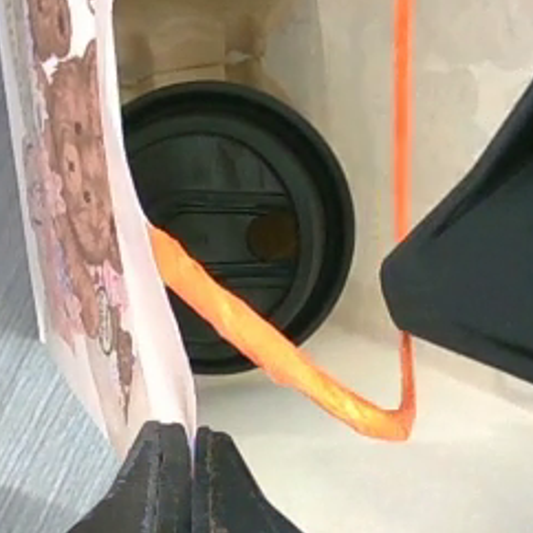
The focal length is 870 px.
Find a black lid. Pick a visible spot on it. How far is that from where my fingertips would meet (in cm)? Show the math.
Where the fingertips would meet: at (187, 441), depth ≈ 14.9 cm
Black lid: at (236, 175), depth ≈ 24.5 cm
Forward = object depth - fingertip depth = 24.5 - 14.9 = 9.6 cm
Right of the fingertips ≈ 1.2 cm
Down from the fingertips ≈ -6.3 cm
Total distance = √(forward² + right² + down²) = √(9.6² + 1.2² + (-6.3)²) = 11.5 cm
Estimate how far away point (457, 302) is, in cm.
12.9
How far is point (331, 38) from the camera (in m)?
0.338
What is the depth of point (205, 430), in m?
0.138
